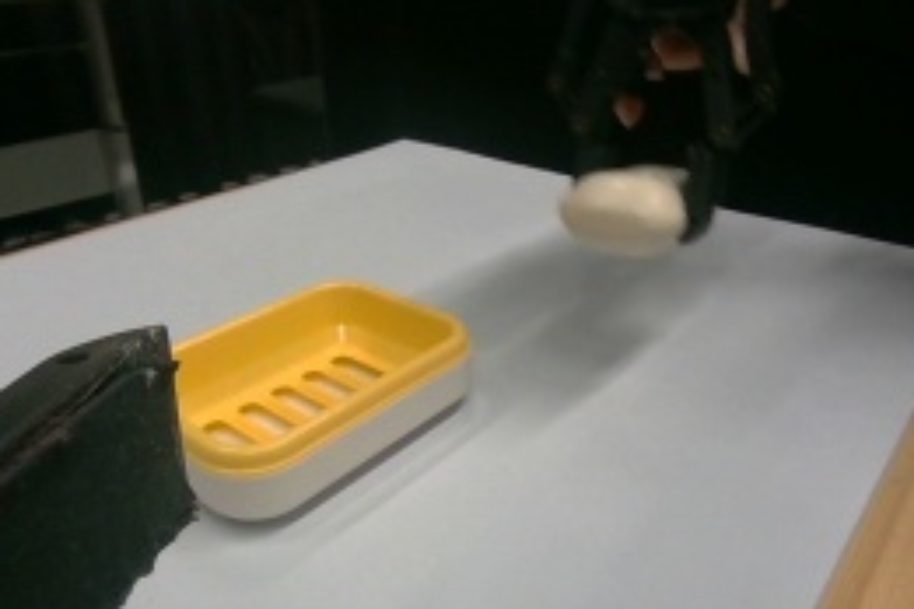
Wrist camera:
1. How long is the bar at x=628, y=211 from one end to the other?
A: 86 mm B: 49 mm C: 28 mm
B
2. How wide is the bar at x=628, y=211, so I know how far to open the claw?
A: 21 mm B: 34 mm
B
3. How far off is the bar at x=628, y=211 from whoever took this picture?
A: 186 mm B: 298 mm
B
